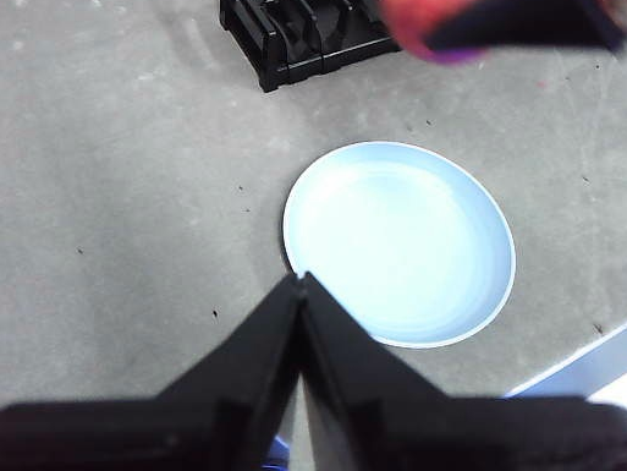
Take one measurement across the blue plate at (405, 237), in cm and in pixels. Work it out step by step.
Actual size ~ 19.8 cm
Edges: (312, 164), (494, 316)
Size in the image = sqrt((494 - 312)**2 + (316 - 164)**2) = 237 px
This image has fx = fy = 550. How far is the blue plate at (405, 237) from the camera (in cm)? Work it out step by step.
Depth = focal length * actual size / size in the image = 550 * 19.8 / 237 = 45.9 cm
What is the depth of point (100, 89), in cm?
55.8
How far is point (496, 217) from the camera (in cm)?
49.5
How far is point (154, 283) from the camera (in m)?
0.446
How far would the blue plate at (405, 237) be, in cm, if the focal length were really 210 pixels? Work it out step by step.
Depth = focal length * actual size / size in the image = 210 * 19.8 / 237 = 17.5 cm
